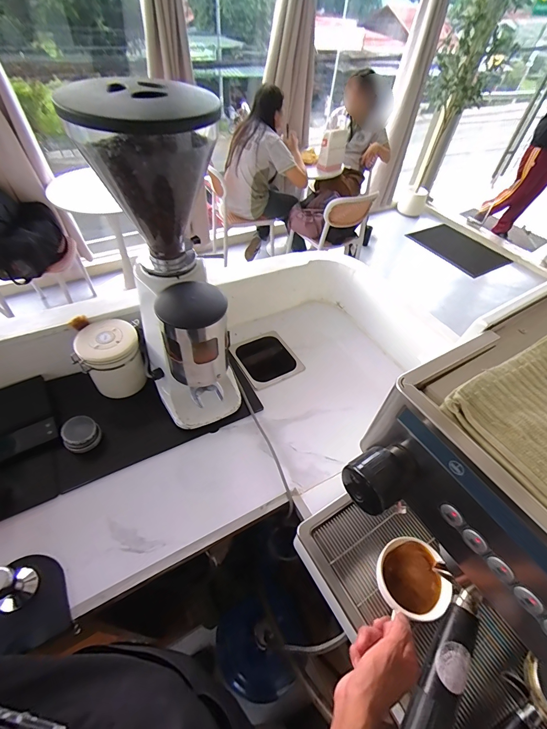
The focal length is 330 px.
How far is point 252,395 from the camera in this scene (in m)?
0.814

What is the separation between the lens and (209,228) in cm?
246.0

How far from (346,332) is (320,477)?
17.39 inches

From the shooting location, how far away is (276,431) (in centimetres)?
77.3

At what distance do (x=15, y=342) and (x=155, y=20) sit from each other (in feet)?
6.261

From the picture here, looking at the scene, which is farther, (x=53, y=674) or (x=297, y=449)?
(x=297, y=449)

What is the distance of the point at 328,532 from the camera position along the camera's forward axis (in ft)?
1.837

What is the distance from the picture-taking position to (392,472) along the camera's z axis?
11.80 inches

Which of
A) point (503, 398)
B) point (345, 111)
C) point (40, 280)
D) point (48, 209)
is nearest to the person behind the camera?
point (503, 398)

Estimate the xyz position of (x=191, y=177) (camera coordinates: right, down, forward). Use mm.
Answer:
(-119, -272, 483)

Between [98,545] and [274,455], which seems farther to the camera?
[274,455]

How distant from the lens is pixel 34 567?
0.559m

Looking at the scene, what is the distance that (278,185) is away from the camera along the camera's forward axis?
2.364 meters

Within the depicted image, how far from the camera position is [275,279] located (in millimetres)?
947

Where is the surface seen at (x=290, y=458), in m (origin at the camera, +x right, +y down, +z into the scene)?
(0.037, 0.206, 0.731)

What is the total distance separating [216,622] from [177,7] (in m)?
2.586

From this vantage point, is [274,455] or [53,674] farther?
[274,455]

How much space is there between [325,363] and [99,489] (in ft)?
1.978

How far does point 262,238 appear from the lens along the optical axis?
97.08 inches

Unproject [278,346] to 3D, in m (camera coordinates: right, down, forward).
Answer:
(0.014, -0.050, 0.941)

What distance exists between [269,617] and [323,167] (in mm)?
2338

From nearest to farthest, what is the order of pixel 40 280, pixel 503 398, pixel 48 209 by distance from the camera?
1. pixel 503 398
2. pixel 48 209
3. pixel 40 280

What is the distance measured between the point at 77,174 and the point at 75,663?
187.0 cm
